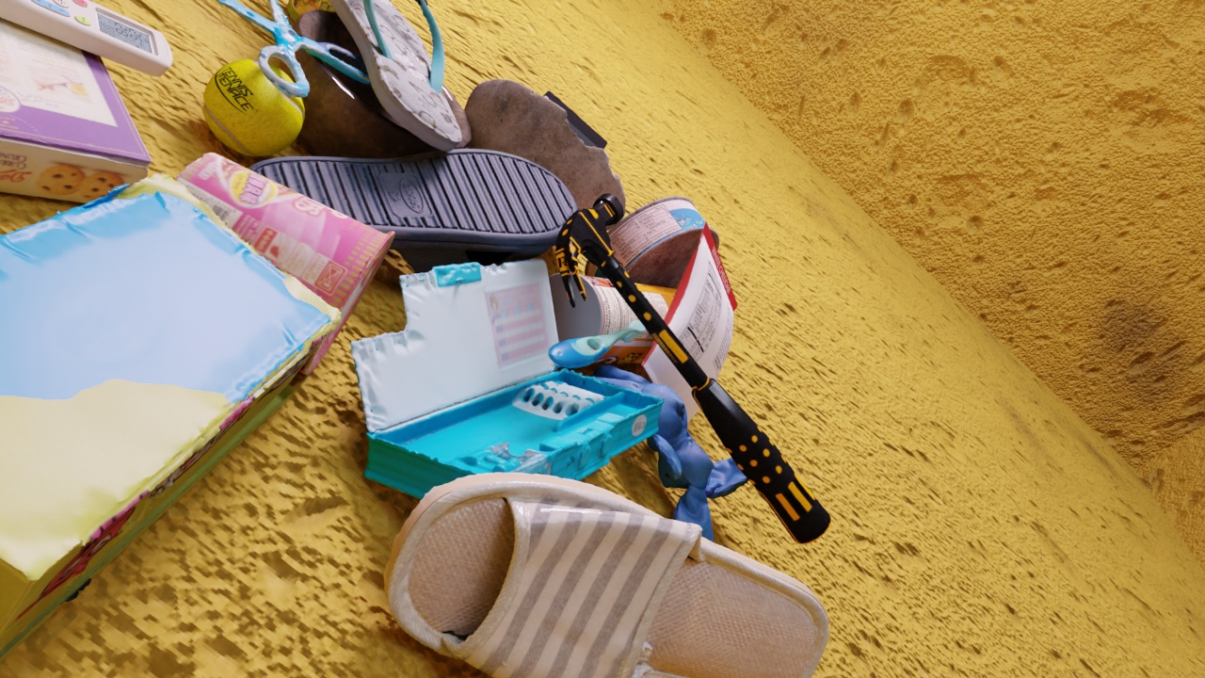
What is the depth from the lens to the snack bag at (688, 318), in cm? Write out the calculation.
Edges: (708, 226), (689, 418)
Real size parallel to the image plane ≈ 16.9 cm
Apparent size = √((708 − 689)² + (418 − 226)²) = 193 px
Focal length ≈ 860 px
Depth = focal length × real size ÷ apparent size = 860 × 16.9 ÷ 193 = 75.3 cm
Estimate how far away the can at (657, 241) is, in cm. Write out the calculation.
Edges: (608, 232), (702, 231)
Real size parallel to the image plane ≈ 9.1 cm
Apparent size = √((702 − 608)² + (232 − 231)²) = 94 px
Depth = focal length × real size ÷ apparent size = 860 × 9.1 ÷ 94 = 83.3 cm
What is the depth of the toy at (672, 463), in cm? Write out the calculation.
Edges: (593, 374), (713, 538)
Real size parallel to the image plane ≈ 16.3 cm
Apparent size = √((713 − 593)² + (538 − 374)²) = 203 px
Depth = focal length × real size ÷ apparent size = 860 × 16.3 ÷ 203 = 69.1 cm
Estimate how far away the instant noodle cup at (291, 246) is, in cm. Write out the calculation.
Edges: (176, 177), (365, 289)
Real size parallel to the image plane ≈ 12.5 cm
Apparent size = √((365 − 176)² + (289 − 177)²) = 220 px
Depth = focal length × real size ÷ apparent size = 860 × 12.5 ÷ 220 = 48.9 cm
